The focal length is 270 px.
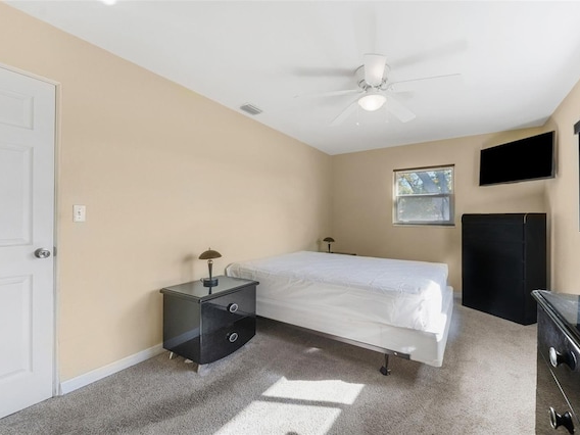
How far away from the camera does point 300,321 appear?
250 cm

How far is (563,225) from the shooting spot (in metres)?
2.71

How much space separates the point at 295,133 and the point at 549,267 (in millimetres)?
3707

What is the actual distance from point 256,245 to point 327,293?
4.69 ft

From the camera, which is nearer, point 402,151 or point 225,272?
point 225,272

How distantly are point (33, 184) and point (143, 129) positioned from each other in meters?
0.87

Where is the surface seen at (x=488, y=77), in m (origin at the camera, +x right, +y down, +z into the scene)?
(1.74, -1.23, 2.25)

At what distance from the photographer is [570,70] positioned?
2.11 m

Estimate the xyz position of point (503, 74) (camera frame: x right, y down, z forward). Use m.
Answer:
(1.83, -1.22, 2.19)

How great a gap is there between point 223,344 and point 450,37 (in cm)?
287

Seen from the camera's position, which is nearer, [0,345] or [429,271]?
[0,345]

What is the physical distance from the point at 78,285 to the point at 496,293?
4291 mm

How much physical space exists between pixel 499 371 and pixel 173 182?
126 inches

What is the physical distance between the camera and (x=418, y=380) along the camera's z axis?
196cm

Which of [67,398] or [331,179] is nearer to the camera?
[67,398]

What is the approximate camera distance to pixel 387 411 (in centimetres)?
165

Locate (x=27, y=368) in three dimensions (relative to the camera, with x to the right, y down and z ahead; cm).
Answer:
(-167, 96, 178)

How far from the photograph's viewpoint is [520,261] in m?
3.01

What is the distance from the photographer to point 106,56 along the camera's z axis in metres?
2.12

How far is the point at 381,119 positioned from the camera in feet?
10.9

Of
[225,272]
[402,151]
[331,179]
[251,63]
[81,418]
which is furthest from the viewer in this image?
[331,179]

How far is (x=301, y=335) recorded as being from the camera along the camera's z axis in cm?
275

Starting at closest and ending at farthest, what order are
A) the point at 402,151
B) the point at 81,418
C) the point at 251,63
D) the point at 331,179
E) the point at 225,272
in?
1. the point at 81,418
2. the point at 251,63
3. the point at 225,272
4. the point at 402,151
5. the point at 331,179
